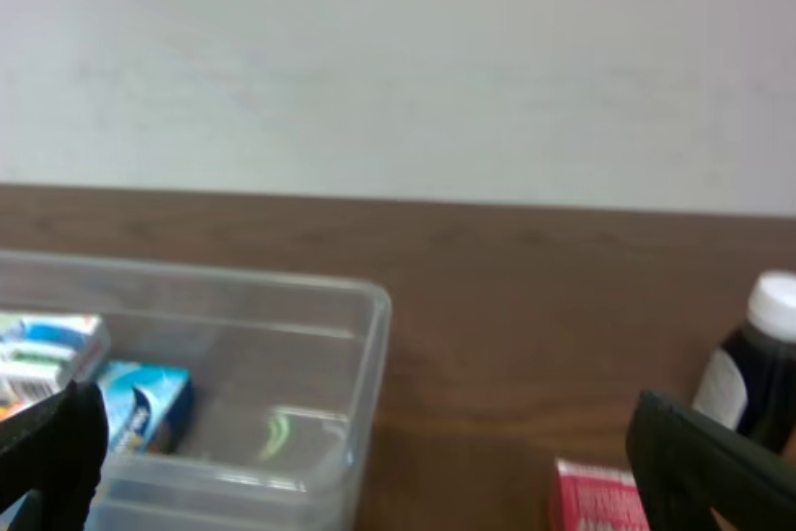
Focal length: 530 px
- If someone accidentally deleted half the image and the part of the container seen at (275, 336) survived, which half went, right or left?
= right
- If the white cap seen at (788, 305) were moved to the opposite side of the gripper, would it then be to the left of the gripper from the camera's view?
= yes
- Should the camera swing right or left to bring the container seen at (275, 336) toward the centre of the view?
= left
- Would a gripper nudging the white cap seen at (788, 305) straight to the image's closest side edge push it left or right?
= right
